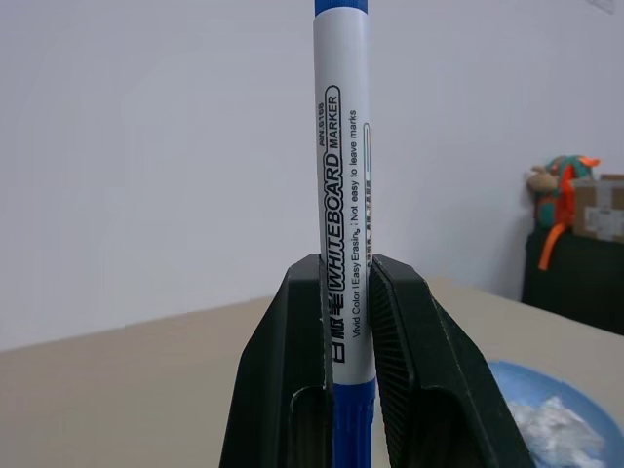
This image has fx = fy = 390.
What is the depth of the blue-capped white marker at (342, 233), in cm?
9.2
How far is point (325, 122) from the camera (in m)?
0.084
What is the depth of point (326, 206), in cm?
8.7
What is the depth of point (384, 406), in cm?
7.2
